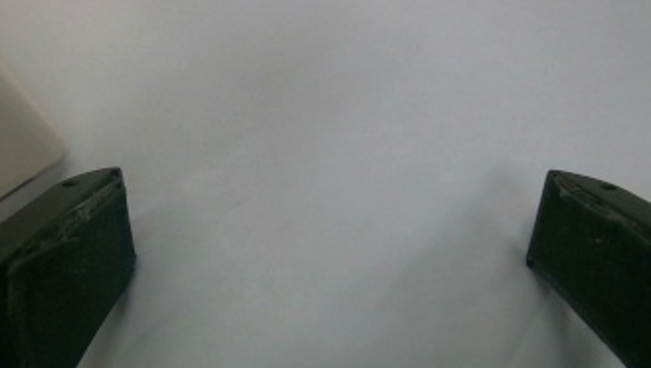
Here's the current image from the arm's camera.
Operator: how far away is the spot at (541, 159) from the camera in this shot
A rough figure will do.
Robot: 11cm.
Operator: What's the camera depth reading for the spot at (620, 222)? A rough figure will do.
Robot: 7cm.
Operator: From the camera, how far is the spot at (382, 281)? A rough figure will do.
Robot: 10cm.
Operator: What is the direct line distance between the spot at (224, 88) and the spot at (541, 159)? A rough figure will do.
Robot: 9cm.
